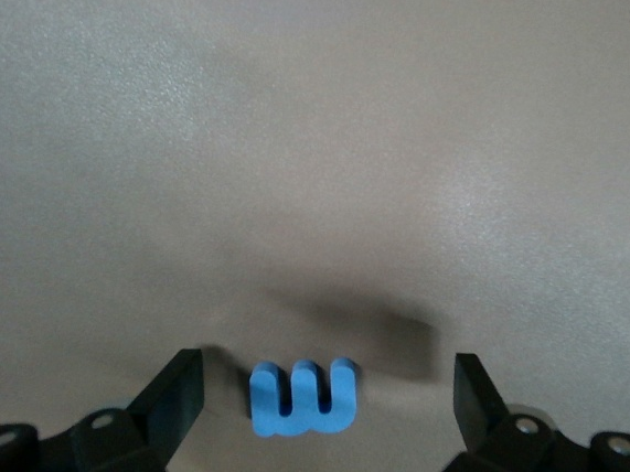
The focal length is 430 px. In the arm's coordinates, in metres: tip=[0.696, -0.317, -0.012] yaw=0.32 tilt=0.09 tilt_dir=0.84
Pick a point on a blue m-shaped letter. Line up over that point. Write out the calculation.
Blue m-shaped letter: at (305, 396)
Spot straight below the gripper: (329, 373)
Error right in the picture ≈ -0.009 m
Error up in the picture ≈ 0.000 m
Picture right, in the arm's axes = (cos(yaw), sin(yaw)) = (cos(0.32), sin(0.32)) = (0.949, 0.315)
Picture up, in the arm's axes = (-sin(yaw), cos(yaw)) = (-0.315, 0.949)
Move = error right * picture right + error up * picture up = -0.009 * (0.949, 0.315) + 0.000 * (-0.315, 0.949) = (-0.009, -0.003) m
New position = tip + move = (0.696, -0.317) + (-0.009, -0.003) = (0.687, -0.320) m
Distance to move = sqrt((-0.009)^2 + (-0.003)^2) = 0.009 m
Already lined up (within 0.02 m)? 0.009 < 0.02, so yes
